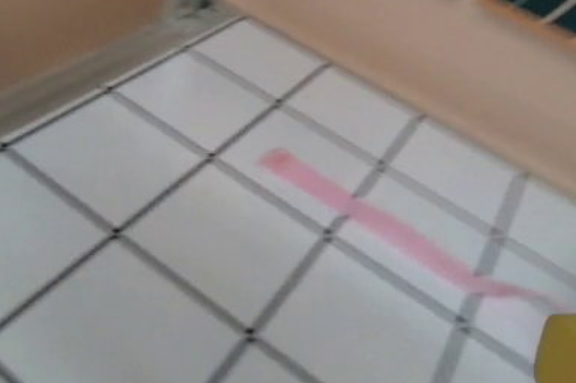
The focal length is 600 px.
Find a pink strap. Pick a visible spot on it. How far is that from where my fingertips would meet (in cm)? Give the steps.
Where the fingertips would meet: at (245, 343), depth ≈ 9.4 cm
Pink strap: at (284, 164), depth ≈ 44.3 cm
Forward = object depth - fingertip depth = 44.3 - 9.4 = 34.9 cm
Right of the fingertips ≈ 3.5 cm
Down from the fingertips ≈ -0.6 cm
Straight-line distance = √(forward² + right² + down²) = √(34.9² + 3.5² + (-0.6)²) = 35.1 cm
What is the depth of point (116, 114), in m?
0.439
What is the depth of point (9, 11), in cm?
44.1
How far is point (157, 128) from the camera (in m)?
0.439
